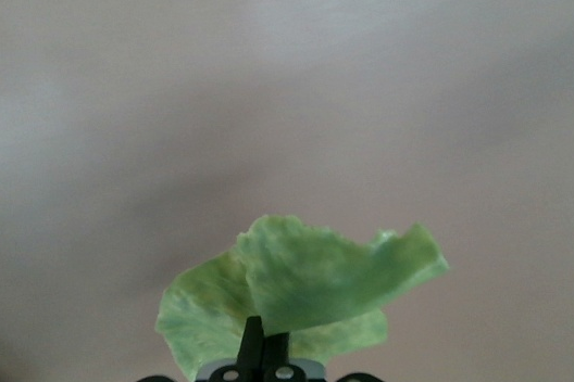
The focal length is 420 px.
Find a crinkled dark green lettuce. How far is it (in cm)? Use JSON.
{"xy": [316, 285], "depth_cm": 14.9}
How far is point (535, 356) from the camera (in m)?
0.551
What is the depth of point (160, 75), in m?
0.424
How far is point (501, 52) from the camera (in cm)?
43.3
